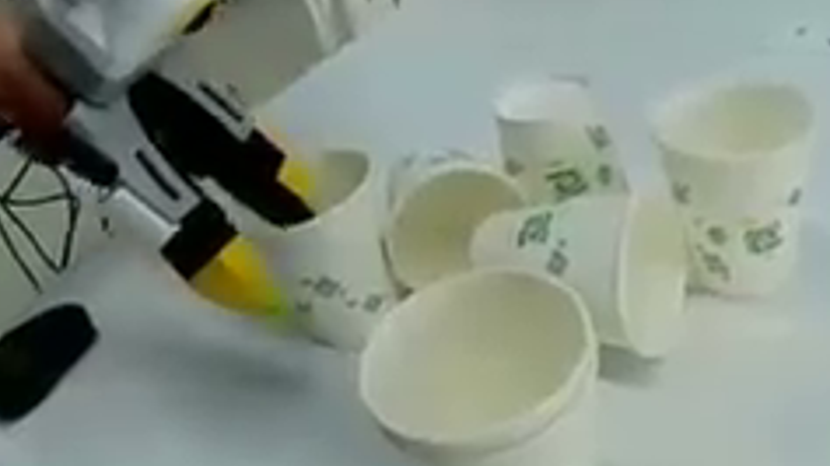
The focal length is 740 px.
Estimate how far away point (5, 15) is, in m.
0.251
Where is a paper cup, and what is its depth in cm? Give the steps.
Position in the image: (558, 148)
Edge pixels: (504, 148), (607, 130)
Apparent span = √((607 − 504)² + (148 − 130)²) = 105 px
Real span ≈ 5.3 cm
Distance from the camera = focal length × real span / apparent span = 740 × 5.3 / 105 = 37.4 cm
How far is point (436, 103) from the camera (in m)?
0.612
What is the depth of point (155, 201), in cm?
28.6
